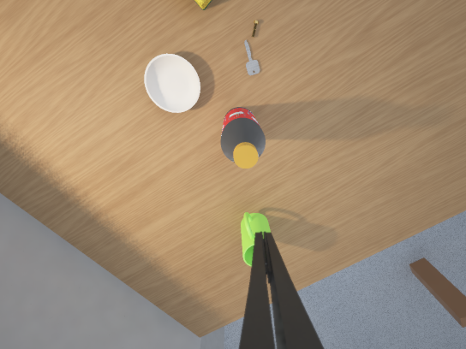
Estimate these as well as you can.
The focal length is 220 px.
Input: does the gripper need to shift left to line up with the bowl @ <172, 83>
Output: Yes.
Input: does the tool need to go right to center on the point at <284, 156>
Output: Yes.
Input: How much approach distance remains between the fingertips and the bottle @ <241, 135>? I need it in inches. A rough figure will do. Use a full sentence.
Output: For the fingertips to be even with the bottle @ <241, 135>, the arm must advance 7 in.
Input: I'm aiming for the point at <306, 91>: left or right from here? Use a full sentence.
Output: Relative to the gripper, the point at <306, 91> is on the right.
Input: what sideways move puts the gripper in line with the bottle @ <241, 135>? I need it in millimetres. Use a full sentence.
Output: The side offset from the fingertips to the bottle @ <241, 135> works out to 15 mm to the left.
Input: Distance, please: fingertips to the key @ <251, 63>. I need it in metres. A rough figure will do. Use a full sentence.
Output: The Euclidean distance from the gripper fingertips to the key @ <251, 63> is 0.36 m.
